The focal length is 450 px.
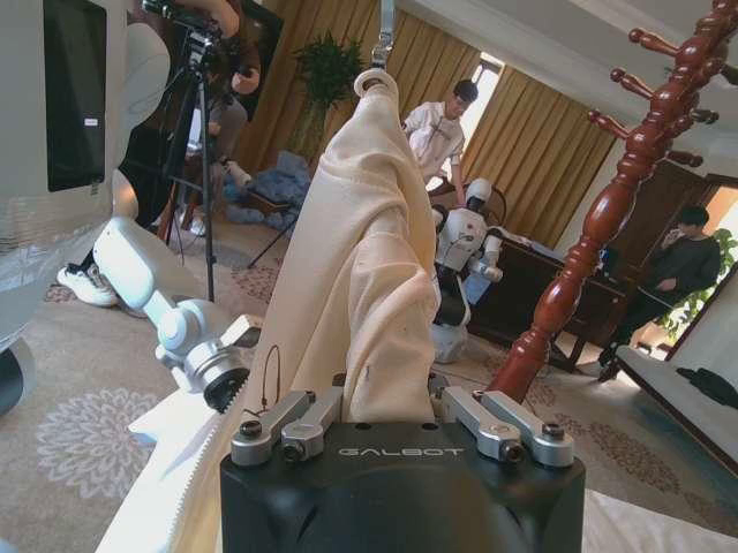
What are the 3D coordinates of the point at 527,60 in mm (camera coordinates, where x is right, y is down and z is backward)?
(1510, -2019, -4136)

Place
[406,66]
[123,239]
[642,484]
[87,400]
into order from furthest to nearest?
[406,66], [642,484], [87,400], [123,239]

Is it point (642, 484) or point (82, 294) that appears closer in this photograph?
point (82, 294)

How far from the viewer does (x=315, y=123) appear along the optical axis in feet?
14.56

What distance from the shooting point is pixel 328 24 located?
441.1cm

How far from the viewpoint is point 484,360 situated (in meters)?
3.24

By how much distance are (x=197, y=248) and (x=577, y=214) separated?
421.4 cm

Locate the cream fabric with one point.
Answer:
(352, 289)

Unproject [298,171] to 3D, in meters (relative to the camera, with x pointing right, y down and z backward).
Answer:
(-0.610, -1.004, -4.196)

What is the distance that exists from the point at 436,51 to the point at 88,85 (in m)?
4.91

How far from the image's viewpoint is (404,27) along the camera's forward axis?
450.4 cm

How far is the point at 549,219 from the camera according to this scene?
5.27 m

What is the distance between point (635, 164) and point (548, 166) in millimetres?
4527

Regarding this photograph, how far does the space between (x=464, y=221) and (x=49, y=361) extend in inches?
89.97

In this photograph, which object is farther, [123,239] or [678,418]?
[678,418]

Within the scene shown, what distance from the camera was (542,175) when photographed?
5.14m

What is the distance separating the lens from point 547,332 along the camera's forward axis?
1067mm

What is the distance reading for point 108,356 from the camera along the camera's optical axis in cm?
168.6
